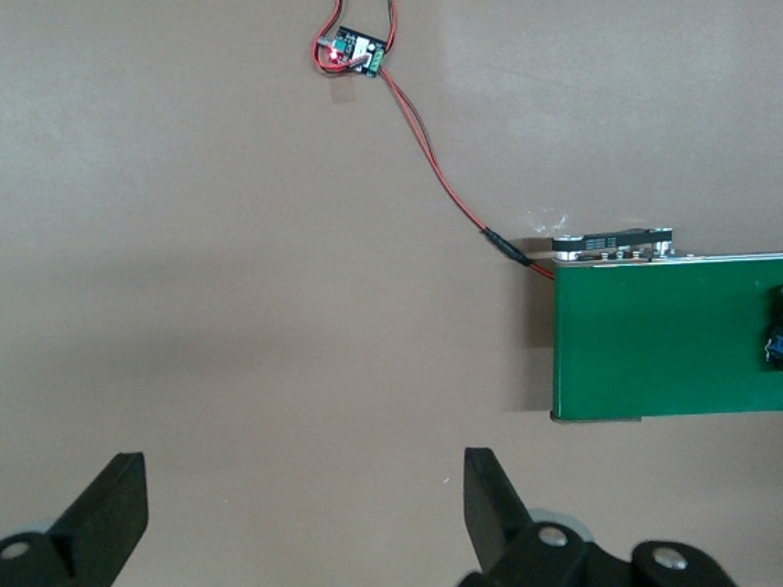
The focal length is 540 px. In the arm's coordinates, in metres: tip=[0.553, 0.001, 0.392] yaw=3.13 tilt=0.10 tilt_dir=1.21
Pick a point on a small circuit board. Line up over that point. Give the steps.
Small circuit board: pixel (352, 45)
Where the gripper would land: (345, 249)
Gap right in the picture ≈ 0.010 m
Gap up in the picture ≈ 0.199 m
Picture right, in the arm's axes = (cos(yaw), sin(yaw)) = (cos(3.13), sin(3.13)) = (-1.000, 0.012)
Picture up, in the arm's axes = (-sin(yaw), cos(yaw)) = (-0.012, -1.000)
Move = gap right × picture right + gap up × picture up = 0.010 × (-1.000, 0.012) + 0.199 × (-0.012, -1.000) = (-0.012, -0.199) m
New position = tip + move = (0.553, 0.001) + (-0.012, -0.199) = (0.541, -0.198) m
Length of the move = √((-0.012)² + (-0.199)²) = 0.199 m
Already lined up (within 0.02 m)? 0.199 ≥ 0.02, so no
